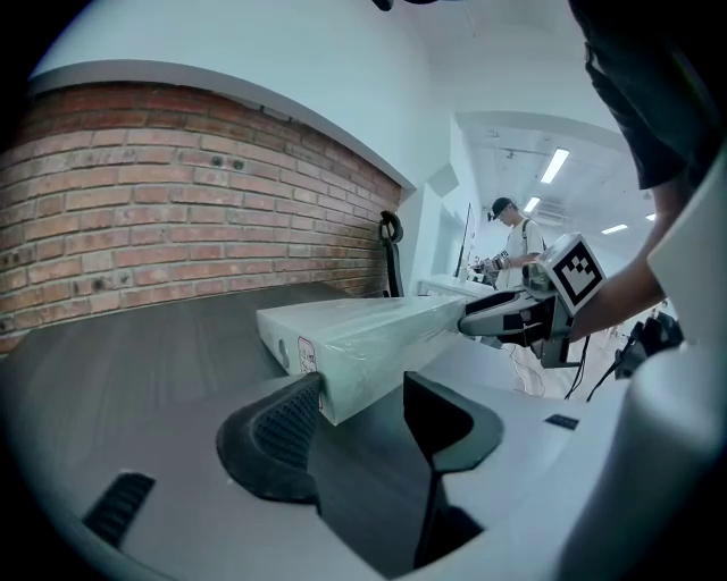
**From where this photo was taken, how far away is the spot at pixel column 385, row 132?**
Approximately 711 millimetres.

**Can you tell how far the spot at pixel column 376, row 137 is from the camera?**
Approximately 679 millimetres.

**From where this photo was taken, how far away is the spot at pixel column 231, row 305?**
Approximately 445 millimetres.

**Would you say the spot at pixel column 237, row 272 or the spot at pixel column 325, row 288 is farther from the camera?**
The spot at pixel column 325, row 288.

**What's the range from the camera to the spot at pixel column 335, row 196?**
Approximately 780 millimetres.

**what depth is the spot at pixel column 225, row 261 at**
Approximately 492 millimetres.

